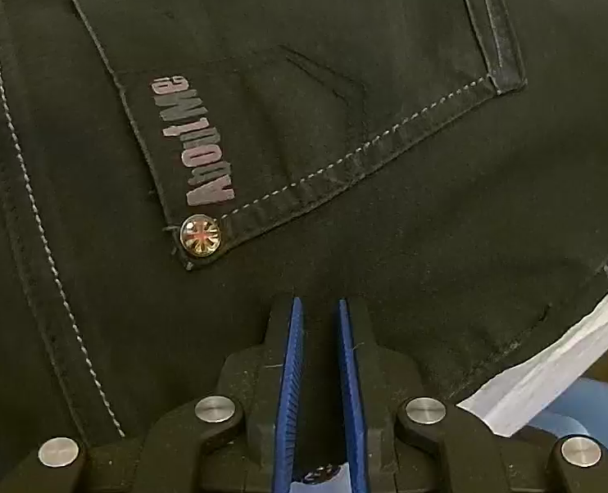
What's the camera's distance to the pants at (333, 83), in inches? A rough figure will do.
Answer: Its depth is about 5 inches.
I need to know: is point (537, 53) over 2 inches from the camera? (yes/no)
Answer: yes
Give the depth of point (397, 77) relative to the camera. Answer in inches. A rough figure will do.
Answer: About 5 inches.
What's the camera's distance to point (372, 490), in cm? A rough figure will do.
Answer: Point (372, 490) sits about 7 centimeters away.
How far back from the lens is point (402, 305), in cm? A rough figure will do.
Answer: About 13 centimeters from the camera.
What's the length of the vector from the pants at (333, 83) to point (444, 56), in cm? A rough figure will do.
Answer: My estimate is 4 centimeters.
